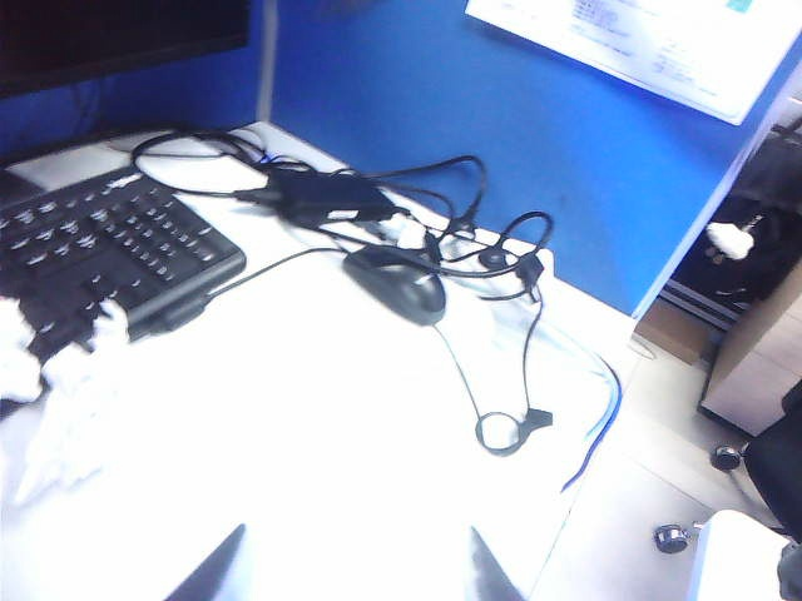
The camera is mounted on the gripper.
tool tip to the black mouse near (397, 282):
40.6 centimeters
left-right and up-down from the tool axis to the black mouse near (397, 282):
left: 0.7 centimeters, down: 14.7 centimeters
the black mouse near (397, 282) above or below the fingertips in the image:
above
